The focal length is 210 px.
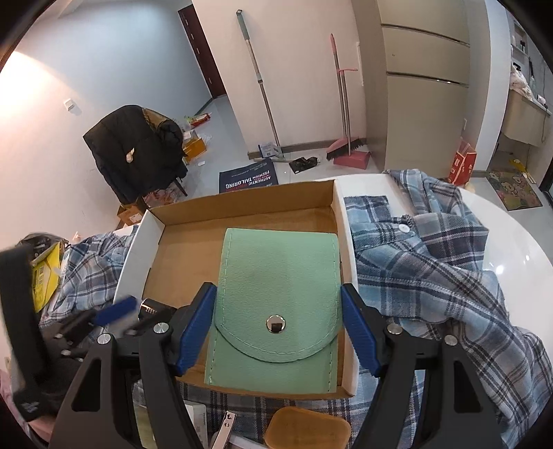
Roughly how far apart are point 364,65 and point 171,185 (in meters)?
1.671

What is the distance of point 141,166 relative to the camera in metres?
1.109

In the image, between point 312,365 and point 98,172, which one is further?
point 98,172

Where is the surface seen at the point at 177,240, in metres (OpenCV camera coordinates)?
(-0.128, 0.013, 0.255)

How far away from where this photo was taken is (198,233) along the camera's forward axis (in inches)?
9.90

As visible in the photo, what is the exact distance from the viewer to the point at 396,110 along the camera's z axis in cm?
81.3

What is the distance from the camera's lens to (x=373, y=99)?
99.7 centimetres

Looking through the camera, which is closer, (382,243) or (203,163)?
(382,243)

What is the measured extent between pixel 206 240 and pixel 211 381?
17.5 cm

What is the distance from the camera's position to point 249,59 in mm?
1029

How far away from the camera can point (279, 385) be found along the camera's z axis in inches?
3.53

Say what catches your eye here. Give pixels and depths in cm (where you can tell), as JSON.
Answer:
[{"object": "cardboard box", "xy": [242, 204], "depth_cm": 22.9}, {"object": "wooden block", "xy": [308, 428]}, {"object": "green snap-button pouch", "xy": [277, 290], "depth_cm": 11.4}, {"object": "black box", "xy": [150, 306], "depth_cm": 17.9}, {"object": "white table", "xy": [501, 221]}, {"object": "yellow bag", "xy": [43, 273]}]

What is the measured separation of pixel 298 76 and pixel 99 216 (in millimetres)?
1925

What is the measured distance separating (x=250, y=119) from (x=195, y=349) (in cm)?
159.7

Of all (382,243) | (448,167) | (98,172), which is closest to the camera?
(382,243)

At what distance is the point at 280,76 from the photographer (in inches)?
44.12

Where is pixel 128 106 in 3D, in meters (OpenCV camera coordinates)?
(-0.921, -0.777, 0.919)

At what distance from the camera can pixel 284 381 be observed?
0.298ft
